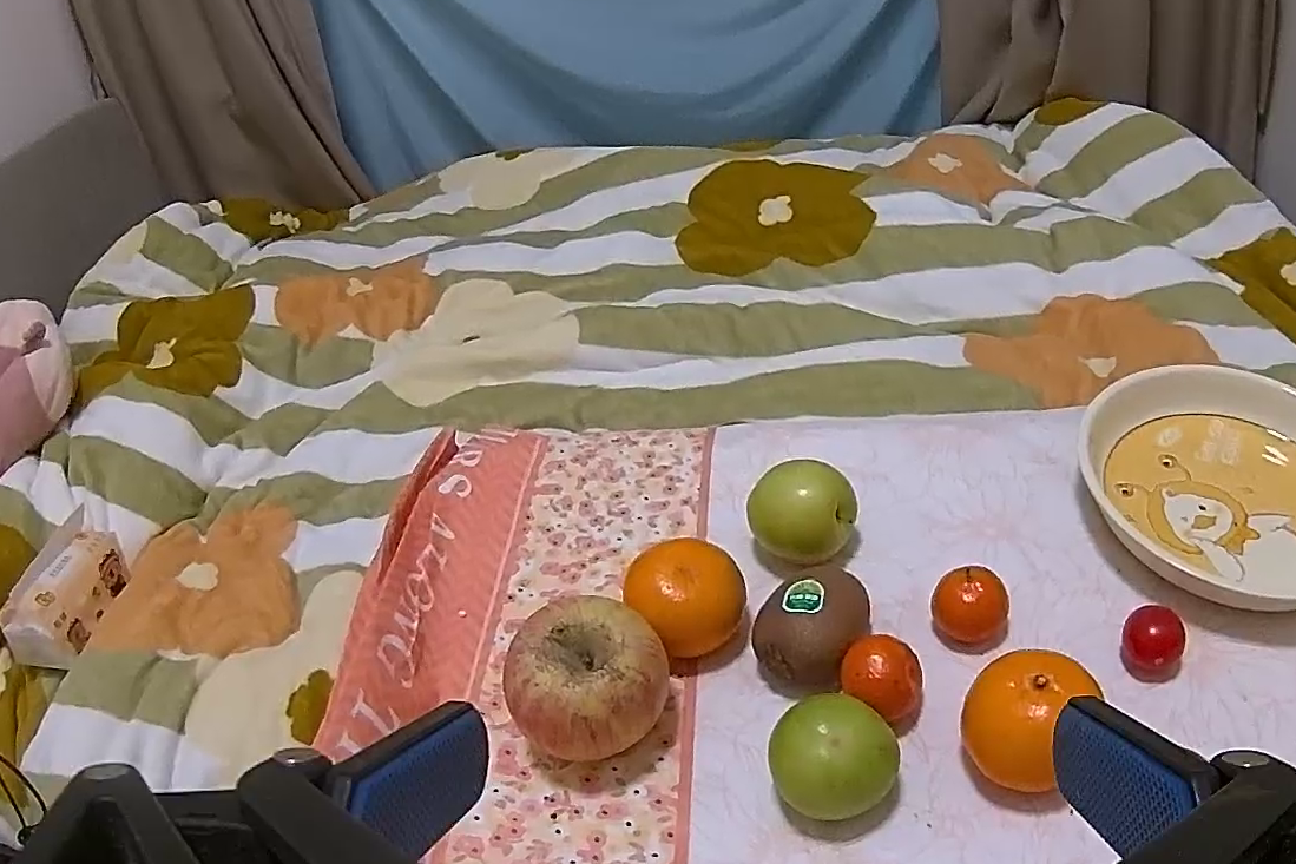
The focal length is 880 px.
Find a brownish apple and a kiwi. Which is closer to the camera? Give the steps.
Brownish apple: pixel (585, 671), depth: about 35.8 cm
Kiwi: pixel (815, 613), depth: about 39.7 cm
Compare the depths: 35.8 < 39.7
Answer: brownish apple
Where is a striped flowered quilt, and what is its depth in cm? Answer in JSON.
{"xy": [277, 363], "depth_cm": 100.1}
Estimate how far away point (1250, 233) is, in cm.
106.3
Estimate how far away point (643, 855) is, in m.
0.353
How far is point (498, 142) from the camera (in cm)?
157.0
